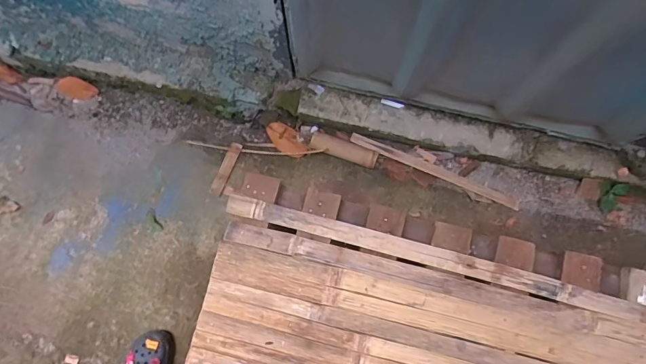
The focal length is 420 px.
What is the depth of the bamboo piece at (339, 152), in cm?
113.6
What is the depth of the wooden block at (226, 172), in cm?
114.6
